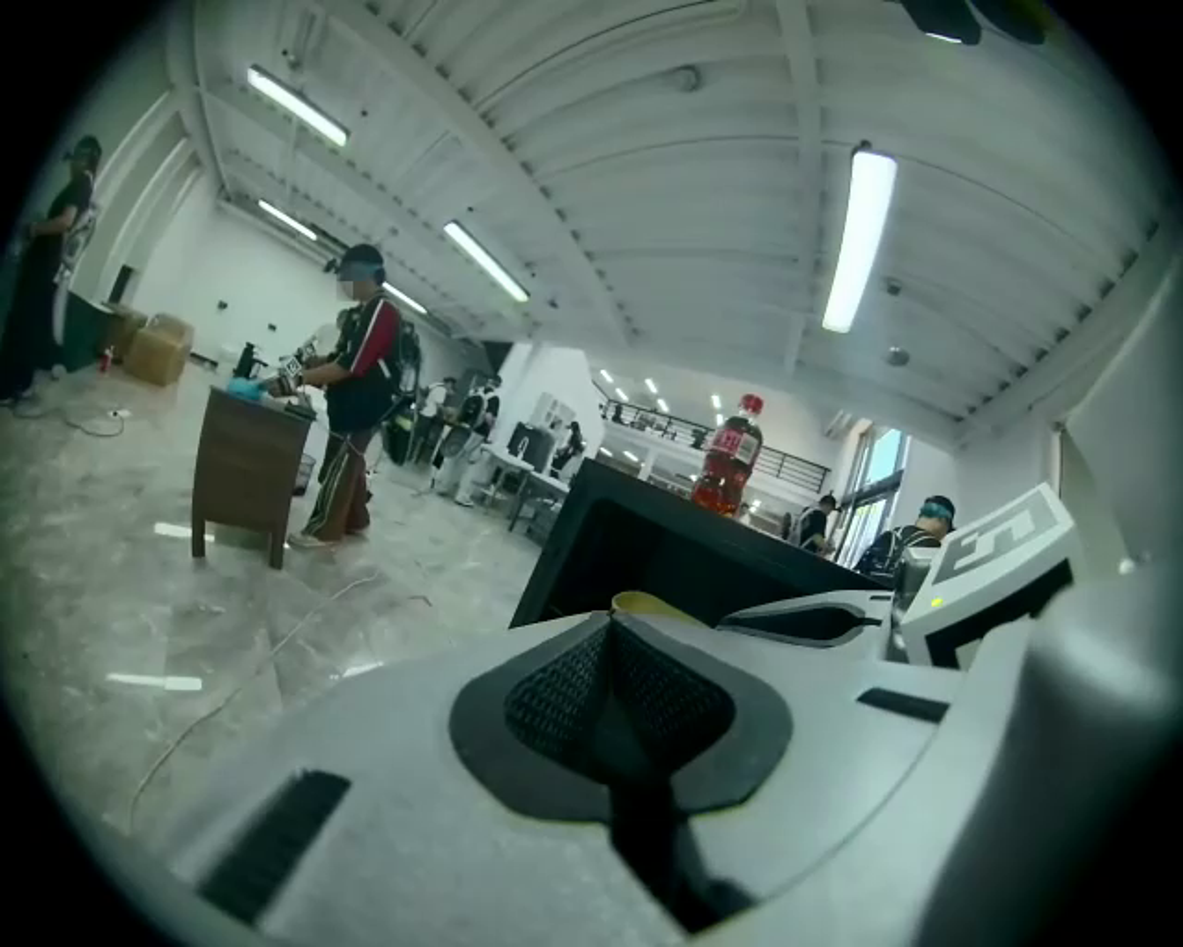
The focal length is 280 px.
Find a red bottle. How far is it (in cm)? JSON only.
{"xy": [732, 448], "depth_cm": 30.1}
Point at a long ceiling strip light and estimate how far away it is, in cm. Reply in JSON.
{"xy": [453, 228], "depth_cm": 191.2}
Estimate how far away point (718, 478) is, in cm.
30.7
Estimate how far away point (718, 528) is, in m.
0.236
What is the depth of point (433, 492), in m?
3.117
